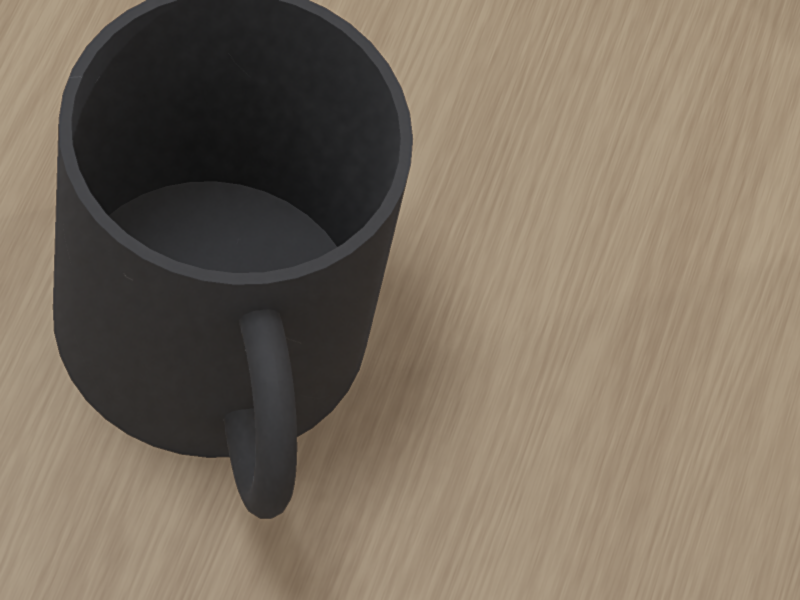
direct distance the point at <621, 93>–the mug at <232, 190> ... 118mm.
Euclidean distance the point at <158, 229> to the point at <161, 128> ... 34mm.
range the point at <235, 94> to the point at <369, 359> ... 80mm.
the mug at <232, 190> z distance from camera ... 751mm.
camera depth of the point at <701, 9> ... 805mm.
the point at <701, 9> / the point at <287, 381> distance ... 225mm.
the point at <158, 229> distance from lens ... 743mm.
